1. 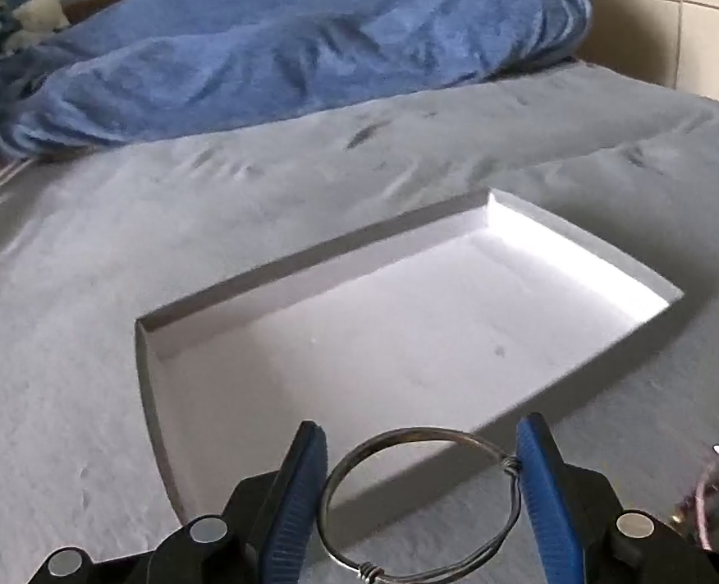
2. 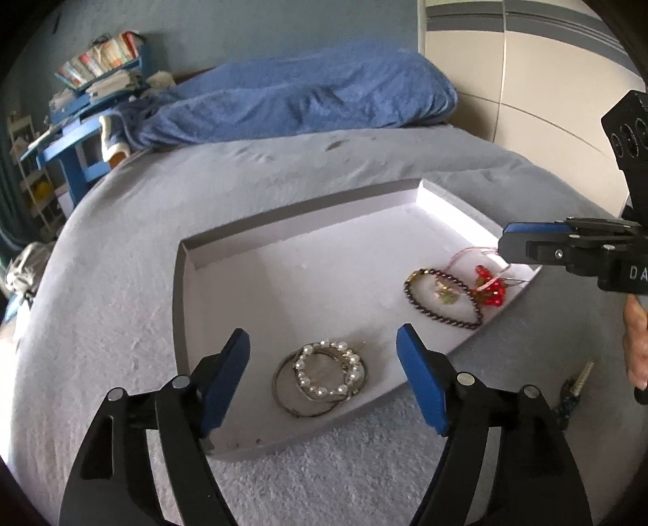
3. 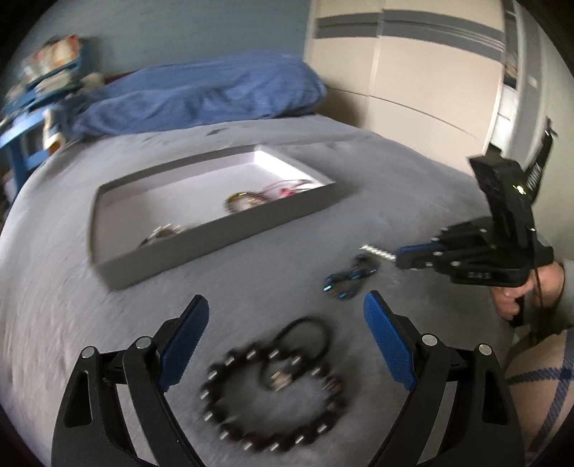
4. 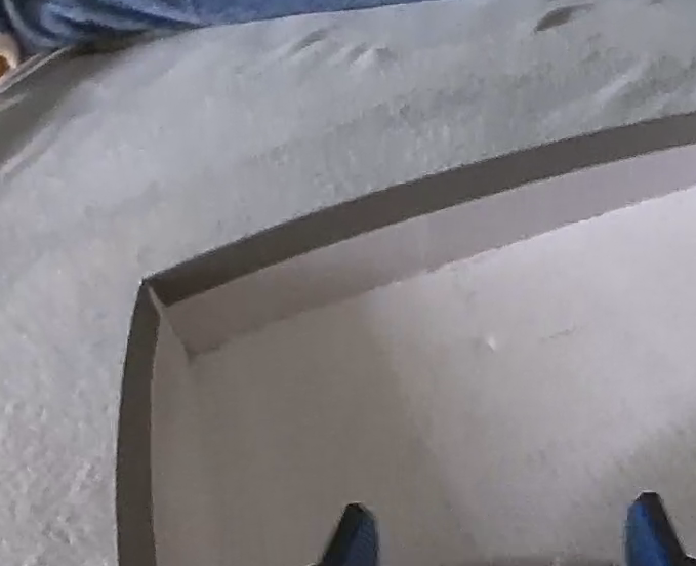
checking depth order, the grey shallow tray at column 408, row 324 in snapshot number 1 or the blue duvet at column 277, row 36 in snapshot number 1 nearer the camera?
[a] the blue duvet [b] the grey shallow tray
b

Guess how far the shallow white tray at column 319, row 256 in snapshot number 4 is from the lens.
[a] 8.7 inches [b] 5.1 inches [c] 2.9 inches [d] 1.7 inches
a

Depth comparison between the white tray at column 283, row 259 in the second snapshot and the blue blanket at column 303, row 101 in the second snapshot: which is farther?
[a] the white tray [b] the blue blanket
b

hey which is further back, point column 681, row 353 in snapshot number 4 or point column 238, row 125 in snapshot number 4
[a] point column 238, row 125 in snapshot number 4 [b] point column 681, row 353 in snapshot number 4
a

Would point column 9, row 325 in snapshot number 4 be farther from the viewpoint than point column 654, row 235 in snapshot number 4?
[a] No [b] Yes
b

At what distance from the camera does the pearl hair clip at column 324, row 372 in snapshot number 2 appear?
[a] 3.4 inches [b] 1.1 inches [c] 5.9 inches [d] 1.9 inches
c

